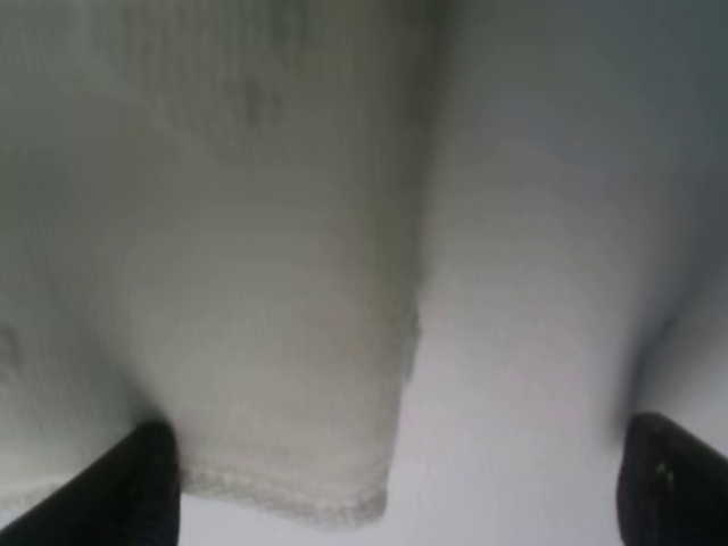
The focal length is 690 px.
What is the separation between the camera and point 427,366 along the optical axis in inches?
4.58

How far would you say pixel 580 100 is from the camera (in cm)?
9.3

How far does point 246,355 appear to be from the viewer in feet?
0.376

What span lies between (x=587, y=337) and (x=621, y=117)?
3.7 cm

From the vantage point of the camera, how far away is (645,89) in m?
0.093

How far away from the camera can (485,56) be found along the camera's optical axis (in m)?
0.091

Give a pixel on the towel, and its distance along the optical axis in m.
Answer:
[286,342], 0.114 m

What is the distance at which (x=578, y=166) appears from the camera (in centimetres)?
9.8

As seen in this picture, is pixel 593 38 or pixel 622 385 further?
pixel 622 385

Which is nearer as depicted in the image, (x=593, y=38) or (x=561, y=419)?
(x=593, y=38)

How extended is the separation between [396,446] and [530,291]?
1.49 inches

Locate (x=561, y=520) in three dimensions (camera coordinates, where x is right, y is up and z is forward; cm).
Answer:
(3.8, -4.8, 13.3)

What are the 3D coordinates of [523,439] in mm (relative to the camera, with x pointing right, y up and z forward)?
(29, -30, 124)

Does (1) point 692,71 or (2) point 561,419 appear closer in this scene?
(1) point 692,71

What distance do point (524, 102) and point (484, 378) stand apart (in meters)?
0.048

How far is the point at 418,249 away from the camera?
0.106 meters

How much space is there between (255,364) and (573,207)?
2.23 inches

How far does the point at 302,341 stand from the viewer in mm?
114
